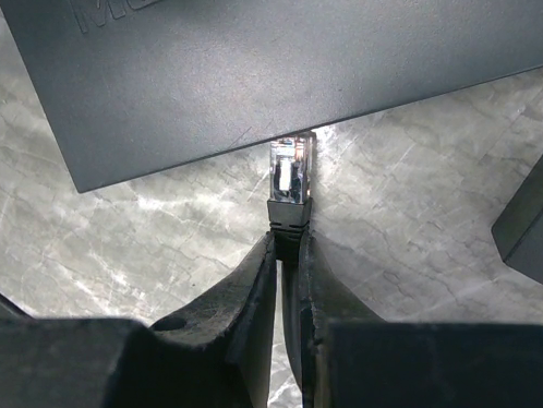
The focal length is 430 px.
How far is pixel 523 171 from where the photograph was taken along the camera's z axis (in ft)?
0.40

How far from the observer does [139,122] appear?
0.13 meters

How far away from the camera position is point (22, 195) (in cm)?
19.0

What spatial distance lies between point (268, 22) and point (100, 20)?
0.05 metres

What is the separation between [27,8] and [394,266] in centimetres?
13.8

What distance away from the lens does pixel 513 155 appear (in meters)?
0.12

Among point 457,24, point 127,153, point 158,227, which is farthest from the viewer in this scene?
point 158,227

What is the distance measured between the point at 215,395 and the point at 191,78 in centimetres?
8.7

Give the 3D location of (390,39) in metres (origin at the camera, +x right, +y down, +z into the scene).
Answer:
(0.029, -0.039, 0.100)

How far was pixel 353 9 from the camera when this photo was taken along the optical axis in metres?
0.10

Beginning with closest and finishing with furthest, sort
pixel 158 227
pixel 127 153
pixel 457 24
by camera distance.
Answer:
pixel 457 24, pixel 127 153, pixel 158 227

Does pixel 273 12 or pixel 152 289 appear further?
pixel 152 289

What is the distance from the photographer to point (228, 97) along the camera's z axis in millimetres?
117

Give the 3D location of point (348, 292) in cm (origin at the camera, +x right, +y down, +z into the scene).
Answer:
(1.7, 1.9, 9.4)

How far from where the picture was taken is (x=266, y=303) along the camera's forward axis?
0.09 m

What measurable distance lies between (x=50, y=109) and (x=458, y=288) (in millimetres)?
143

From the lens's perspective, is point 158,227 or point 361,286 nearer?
point 361,286

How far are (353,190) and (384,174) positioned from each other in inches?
0.45

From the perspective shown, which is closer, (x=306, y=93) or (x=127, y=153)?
(x=306, y=93)

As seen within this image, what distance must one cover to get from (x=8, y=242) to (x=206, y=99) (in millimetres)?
138

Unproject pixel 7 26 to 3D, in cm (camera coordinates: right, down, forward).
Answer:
(-9.8, -6.6, 16.5)

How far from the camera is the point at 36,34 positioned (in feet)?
0.42

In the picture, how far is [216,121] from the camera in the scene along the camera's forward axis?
0.395 feet
